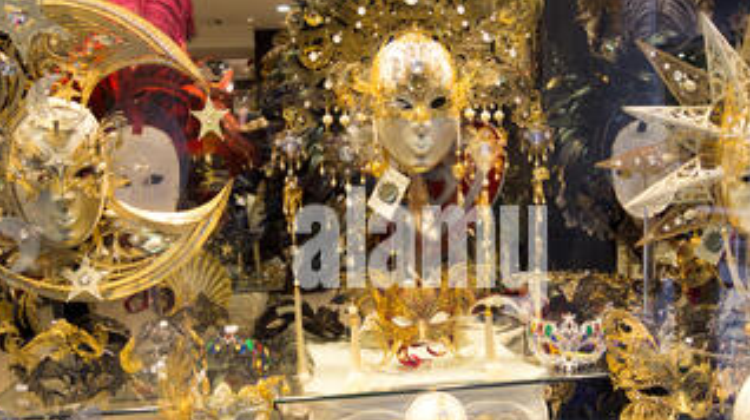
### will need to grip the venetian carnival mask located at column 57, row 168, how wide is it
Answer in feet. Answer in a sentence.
For the venetian carnival mask located at column 57, row 168, the width is 0.5 feet.

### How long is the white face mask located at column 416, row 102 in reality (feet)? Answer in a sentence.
Tip to tip, the white face mask located at column 416, row 102 measures about 0.7 feet.

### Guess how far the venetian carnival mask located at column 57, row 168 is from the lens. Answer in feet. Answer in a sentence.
The camera's distance to the venetian carnival mask located at column 57, row 168 comes out to 5.7 feet.

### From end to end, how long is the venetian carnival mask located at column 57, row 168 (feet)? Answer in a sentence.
Measured end to end, the venetian carnival mask located at column 57, row 168 is approximately 0.8 feet.

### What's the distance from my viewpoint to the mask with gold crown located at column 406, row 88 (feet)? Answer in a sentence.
The mask with gold crown located at column 406, row 88 has a depth from the camera of 6.0 feet.

